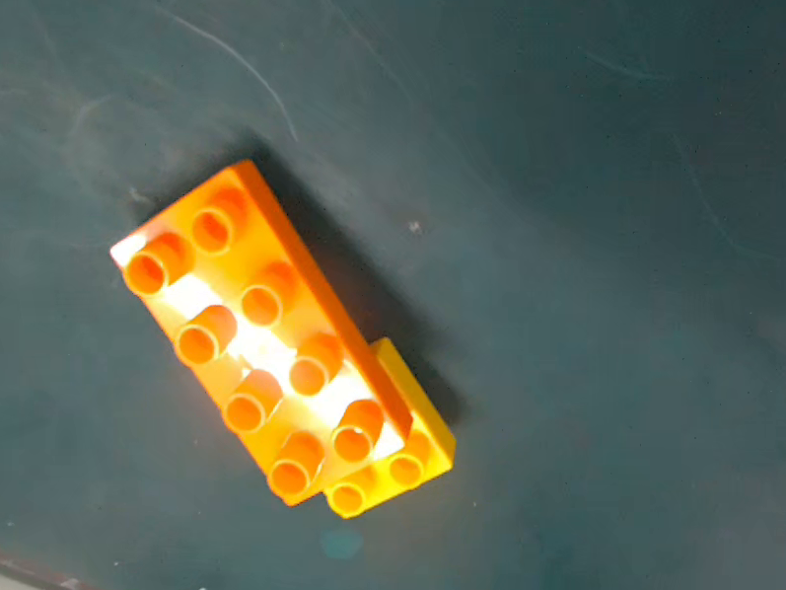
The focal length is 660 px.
The true width of the long orange lego brick is 33 mm.
Judging from the image, the long orange lego brick is about 76 mm long.
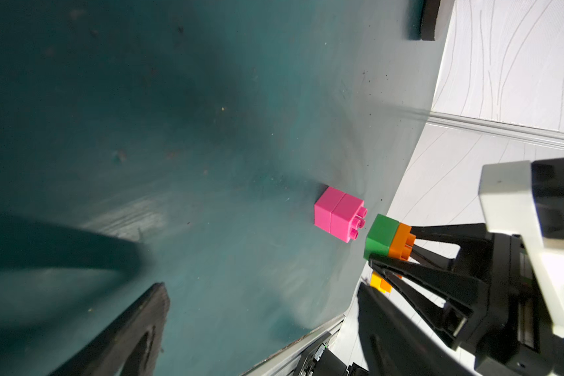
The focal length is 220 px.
Judging from the image, the green brick at pixel (384, 226) is about 34 mm long.
